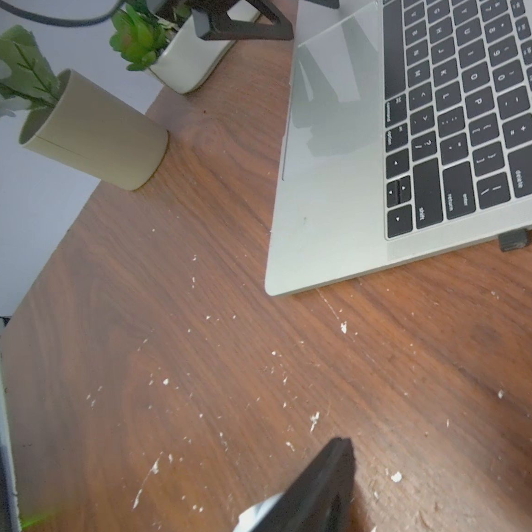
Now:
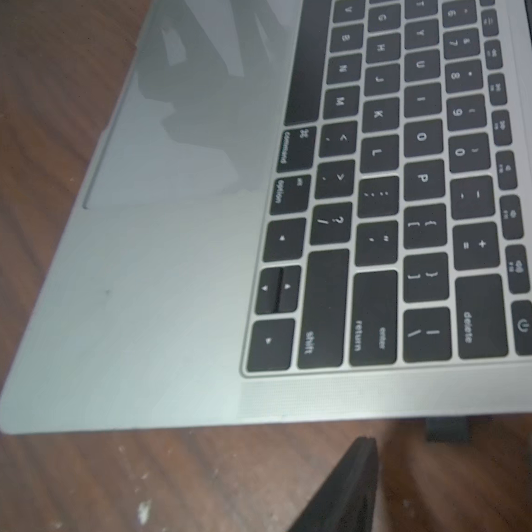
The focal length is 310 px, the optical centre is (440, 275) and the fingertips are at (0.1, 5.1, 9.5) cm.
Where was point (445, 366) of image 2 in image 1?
[506, 205]
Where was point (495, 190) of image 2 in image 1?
[529, 93]
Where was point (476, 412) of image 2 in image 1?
[529, 224]
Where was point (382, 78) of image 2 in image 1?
[442, 49]
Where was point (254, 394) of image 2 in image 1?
[394, 248]
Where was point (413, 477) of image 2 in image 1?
[495, 278]
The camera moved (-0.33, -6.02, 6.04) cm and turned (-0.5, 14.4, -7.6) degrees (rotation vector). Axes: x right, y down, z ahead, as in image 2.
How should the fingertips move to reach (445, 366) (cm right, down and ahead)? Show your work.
Match in image 1: (506, 205)
Lens distortion: small, but non-square pixels can throw off triangulation
Depth by eye ≈ 10.1 cm
Right of the camera ≈ 0.2 cm
Down from the camera ≈ 2.8 cm
Offset = (right, down, depth) - fingertips = (0.2, 2.8, 10.1) - (0.1, 5.1, 9.5) = (0.1, -2.3, 0.6) cm
Between the fingers? no
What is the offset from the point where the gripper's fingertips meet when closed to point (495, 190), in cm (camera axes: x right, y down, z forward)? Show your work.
Match in image 1: (529, 93)
Lens distortion: small, but non-square pixels can throw off triangulation
Depth by eye ≈ 11.5 cm
Right of the camera ≈ 2.1 cm
Down from the camera ≈ -2.9 cm
Offset = (right, down, depth) - fingertips = (2.1, -2.9, 11.5) - (0.1, 5.1, 9.5) = (2.0, -8.0, 2.0) cm
Between the fingers? no
